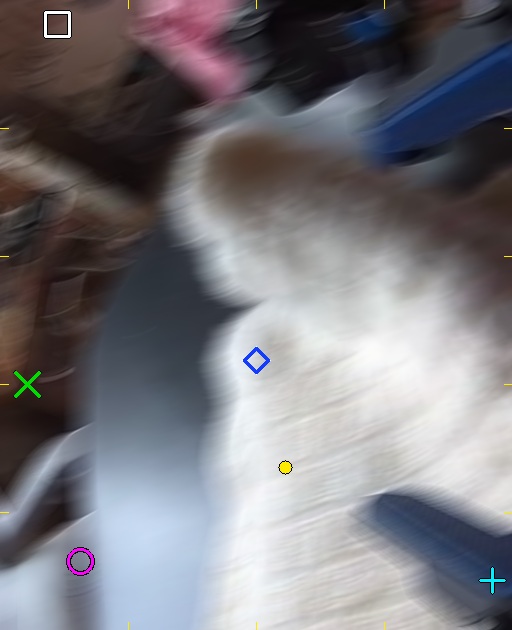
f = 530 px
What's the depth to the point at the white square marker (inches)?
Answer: 93.3 inches
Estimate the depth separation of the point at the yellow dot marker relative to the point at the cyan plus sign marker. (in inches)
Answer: 5.7 inches
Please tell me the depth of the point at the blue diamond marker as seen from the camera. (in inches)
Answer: 9.8 inches
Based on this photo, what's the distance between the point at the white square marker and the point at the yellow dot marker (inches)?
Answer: 114.1 inches
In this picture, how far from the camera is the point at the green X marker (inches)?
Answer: 46.0 inches
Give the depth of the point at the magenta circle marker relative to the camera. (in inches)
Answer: 29.9 inches
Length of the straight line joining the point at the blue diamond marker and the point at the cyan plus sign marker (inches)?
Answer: 7.2 inches
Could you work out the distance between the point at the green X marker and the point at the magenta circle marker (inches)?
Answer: 21.4 inches
